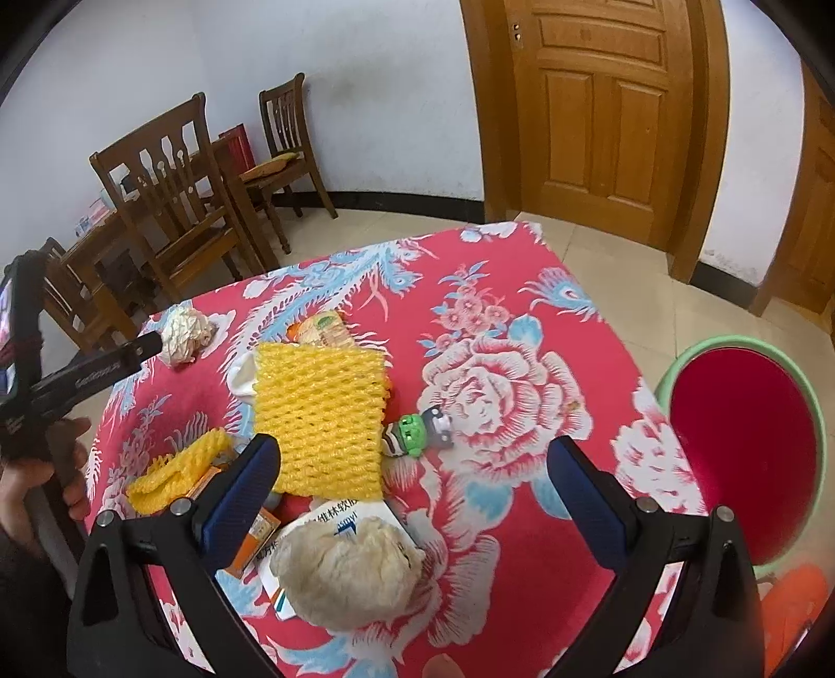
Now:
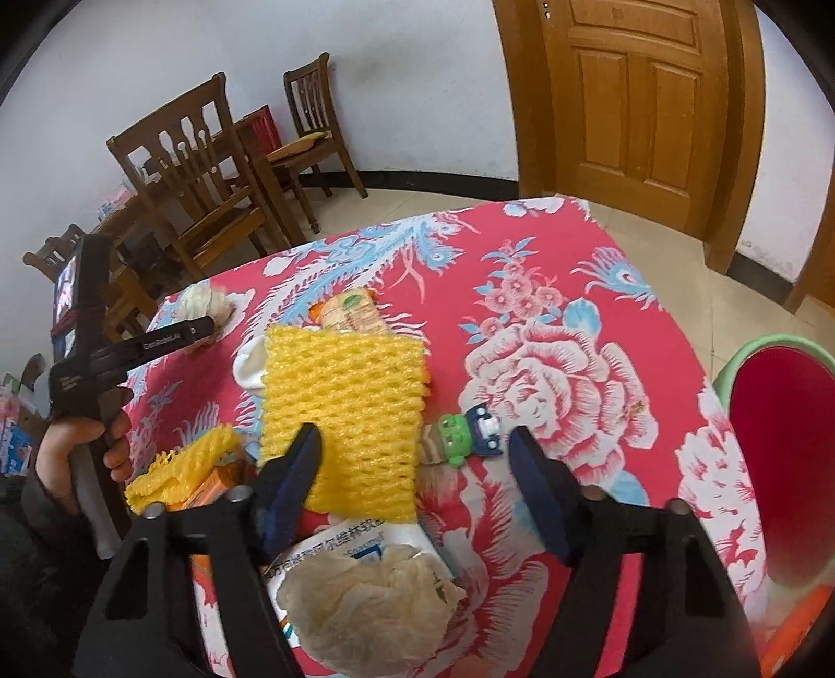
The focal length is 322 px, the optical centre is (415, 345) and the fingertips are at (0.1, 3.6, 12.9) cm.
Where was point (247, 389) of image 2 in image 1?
[238, 397]
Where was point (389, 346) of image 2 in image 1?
[357, 357]
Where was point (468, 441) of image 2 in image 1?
[424, 436]
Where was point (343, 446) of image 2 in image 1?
[321, 438]
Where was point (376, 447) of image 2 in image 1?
[348, 438]
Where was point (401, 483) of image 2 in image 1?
[369, 466]
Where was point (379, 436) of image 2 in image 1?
[350, 429]
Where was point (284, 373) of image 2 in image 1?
[272, 381]
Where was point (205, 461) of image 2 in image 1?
[205, 458]
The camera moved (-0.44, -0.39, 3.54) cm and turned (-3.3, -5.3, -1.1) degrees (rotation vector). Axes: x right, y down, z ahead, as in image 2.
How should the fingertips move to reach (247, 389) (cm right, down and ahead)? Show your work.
Same point in image 1: (238, 397)
Lens distortion: too large to triangulate
Depth by eye ≈ 15.6 cm
Right of the camera ≈ -9.1 cm
Down from the camera ≈ 2.4 cm
Offset = (right, down, depth) - fingertips = (-9.1, 2.4, 15.6) - (0.1, 3.6, 12.9) = (-9.2, -1.2, 2.7) cm
Would closing now pinch that exact spot? no
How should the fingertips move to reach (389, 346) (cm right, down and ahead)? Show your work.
Same point in image 1: (357, 357)
Lens distortion: small
Without the rotation = (357, 357) rotated by (3.3, 5.3, 1.1) degrees = (387, 338)
Parallax in y = 338 - 346 = -8 px, too small to triangulate
Depth by eye ≈ 13.1 cm
Right of the camera = (x - centre x) · depth / focal length = (389 - 415) · 13.1 / 322 = -1.1 cm
Down from the camera = (y - centre y) · depth / focal length = (346 - 345) · 13.1 / 322 = 0.0 cm
Offset = (right, down, depth) - fingertips = (-1.1, 0.0, 13.1) - (0.1, 3.6, 12.9) = (-1.2, -3.6, 0.2) cm
Would closing now pinch that exact spot? no
